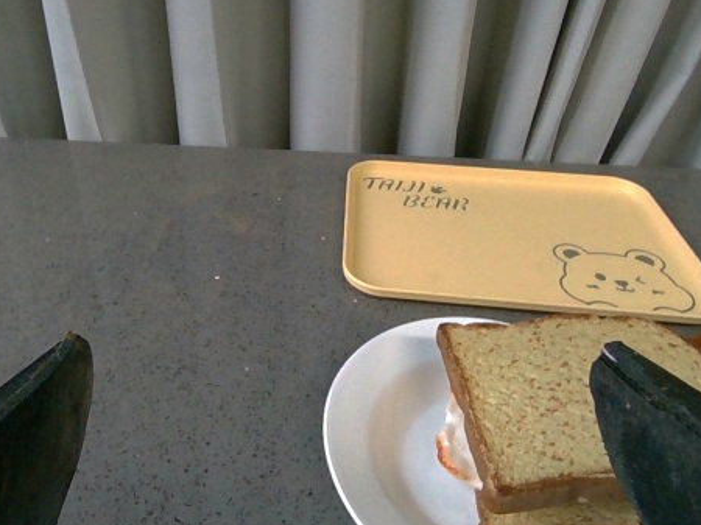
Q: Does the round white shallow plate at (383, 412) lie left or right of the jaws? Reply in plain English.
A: With respect to the fingers, the round white shallow plate at (383, 412) is located on the right.
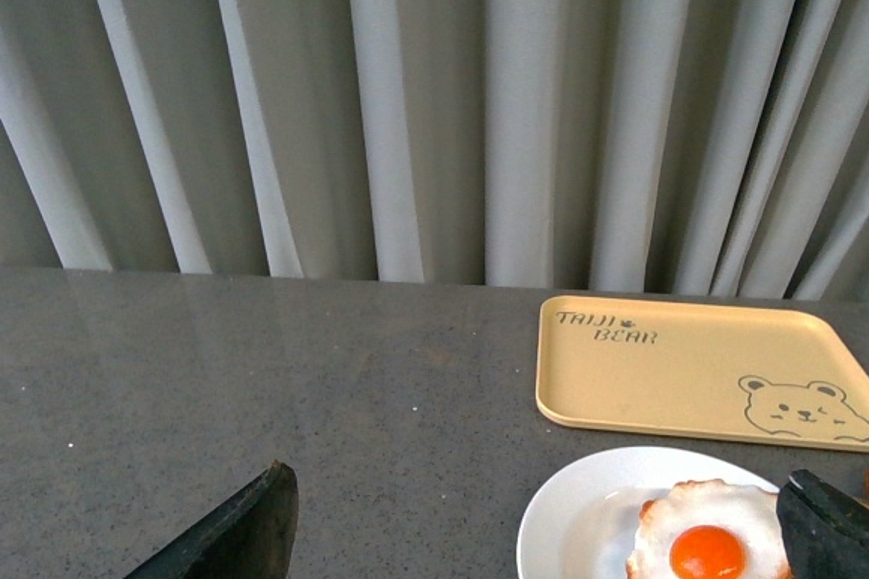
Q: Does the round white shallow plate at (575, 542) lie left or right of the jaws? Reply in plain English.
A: With respect to the fingers, the round white shallow plate at (575, 542) is located on the right.
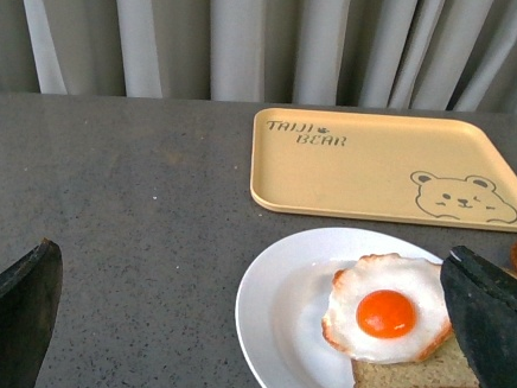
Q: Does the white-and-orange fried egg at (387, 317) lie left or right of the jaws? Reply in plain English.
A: With respect to the fingers, the white-and-orange fried egg at (387, 317) is located on the right.
